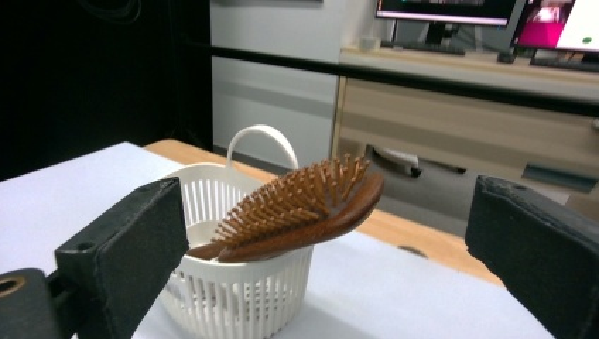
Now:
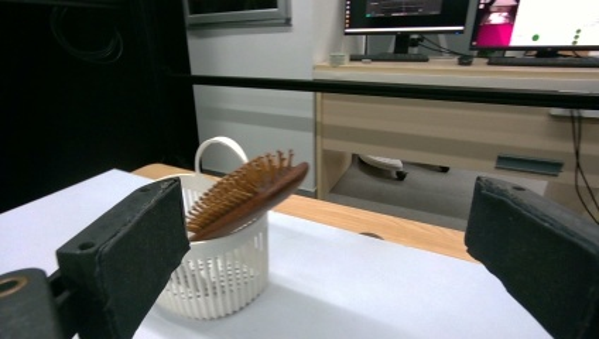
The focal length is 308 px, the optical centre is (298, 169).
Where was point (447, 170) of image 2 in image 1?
[463, 171]
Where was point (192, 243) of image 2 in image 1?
[227, 263]
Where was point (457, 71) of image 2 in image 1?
[495, 69]
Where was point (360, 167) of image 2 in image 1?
[374, 159]
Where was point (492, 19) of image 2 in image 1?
[541, 14]
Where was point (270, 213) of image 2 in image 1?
hidden
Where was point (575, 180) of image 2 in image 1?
out of view
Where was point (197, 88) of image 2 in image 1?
[215, 60]
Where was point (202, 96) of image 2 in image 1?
[220, 69]
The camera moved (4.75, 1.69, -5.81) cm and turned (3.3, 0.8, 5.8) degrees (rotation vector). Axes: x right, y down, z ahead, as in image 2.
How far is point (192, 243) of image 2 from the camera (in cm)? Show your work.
Same point in image 1: (227, 263)
Lens distortion: small
With the camera's turn undone = (227, 263) rotated by (-3.3, -0.8, -5.8) degrees = (232, 290)
Disparity in y = 290 - 243 = 47 px
Pixels from centre = 290 - 169 = 121 px
Depth = (focal length * move down - pixels from centre * move ahead) / disparity = (308 * 1.69 - 121 * (-5.81)) / 47 = (520.52 - (-703.01)) / 47 = 1223.53 / 47 = 26.0 cm
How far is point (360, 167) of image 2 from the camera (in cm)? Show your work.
Same point in image 1: (374, 159)
Lens distortion: small
With the camera's turn undone = (374, 159) rotated by (-3.3, -0.8, -5.8) degrees = (369, 169)
Disparity in x = 369 - 360 = 9 px, too small to triangulate
Estimated depth ≈ 212.0 cm
